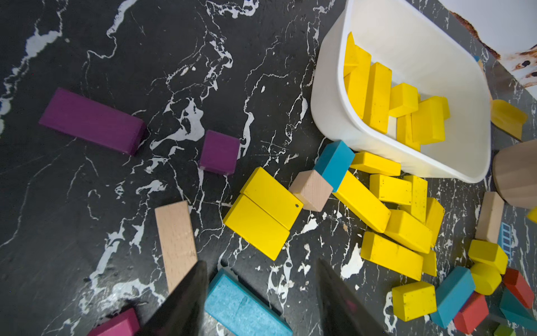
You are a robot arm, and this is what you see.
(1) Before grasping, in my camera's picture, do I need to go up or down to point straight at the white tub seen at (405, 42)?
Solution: up
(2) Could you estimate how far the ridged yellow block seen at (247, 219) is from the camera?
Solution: 17.3 centimetres
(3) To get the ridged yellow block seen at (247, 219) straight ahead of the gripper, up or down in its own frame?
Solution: down
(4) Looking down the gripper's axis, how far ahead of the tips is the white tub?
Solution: 22.1 centimetres
